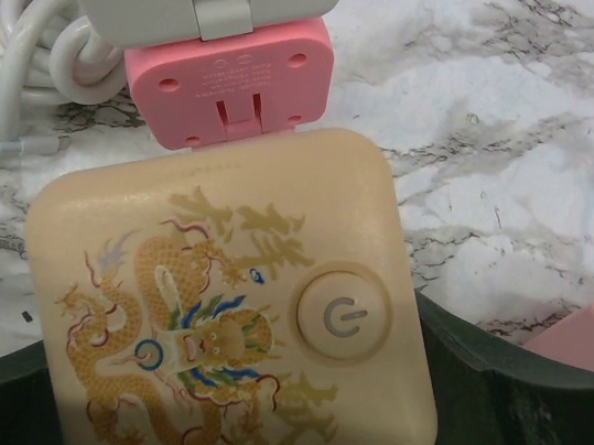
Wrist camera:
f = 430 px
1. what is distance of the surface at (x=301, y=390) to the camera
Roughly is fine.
About 0.07 metres from the camera.
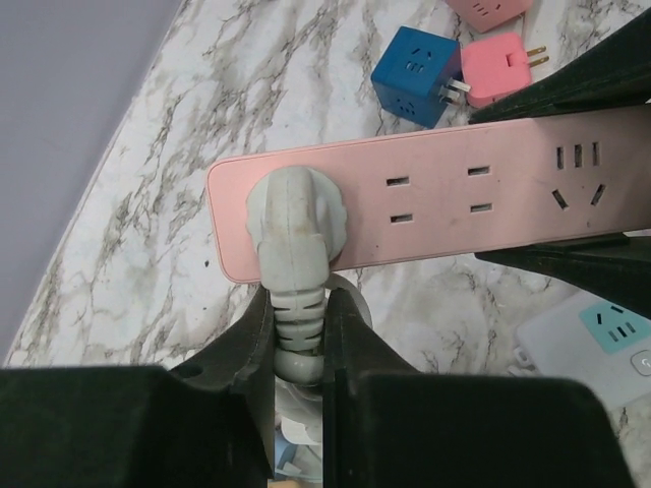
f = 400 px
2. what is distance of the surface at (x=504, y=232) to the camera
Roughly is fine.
About 0.14 metres from the camera.
